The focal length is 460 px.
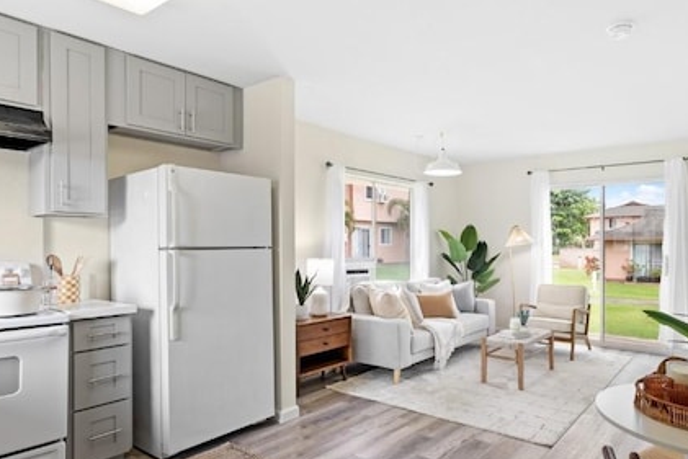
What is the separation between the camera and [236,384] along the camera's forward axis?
119 inches

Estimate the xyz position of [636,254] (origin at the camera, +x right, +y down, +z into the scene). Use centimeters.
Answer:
(351, 29, 498)

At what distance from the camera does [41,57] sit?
2.73 m

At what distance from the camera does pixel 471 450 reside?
2.64m

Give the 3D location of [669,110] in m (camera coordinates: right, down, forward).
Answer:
(2.82, -1.04, 3.59)

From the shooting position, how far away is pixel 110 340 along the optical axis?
2.72 meters

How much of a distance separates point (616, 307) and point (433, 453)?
3.71m

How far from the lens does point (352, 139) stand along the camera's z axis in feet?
16.7

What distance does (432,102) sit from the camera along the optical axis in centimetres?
374

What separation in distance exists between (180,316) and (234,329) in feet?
1.18

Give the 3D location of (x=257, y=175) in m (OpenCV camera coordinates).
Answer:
(-0.60, -0.39, 3.47)

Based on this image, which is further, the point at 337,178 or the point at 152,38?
the point at 337,178

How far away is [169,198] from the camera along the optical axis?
2.80 metres

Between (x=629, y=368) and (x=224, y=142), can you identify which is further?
(x=629, y=368)

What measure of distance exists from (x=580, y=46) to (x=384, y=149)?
3.07 metres

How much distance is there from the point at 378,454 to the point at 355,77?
2.49 meters

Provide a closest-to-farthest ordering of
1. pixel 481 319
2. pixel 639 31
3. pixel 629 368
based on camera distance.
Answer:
pixel 639 31
pixel 629 368
pixel 481 319

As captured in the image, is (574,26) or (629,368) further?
(629,368)

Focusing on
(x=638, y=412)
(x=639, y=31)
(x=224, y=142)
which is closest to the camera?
(x=638, y=412)

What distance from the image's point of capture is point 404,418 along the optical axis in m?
3.17

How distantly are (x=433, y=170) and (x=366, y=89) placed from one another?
1.25 m

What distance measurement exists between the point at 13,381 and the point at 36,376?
85 mm

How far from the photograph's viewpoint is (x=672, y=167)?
4530mm
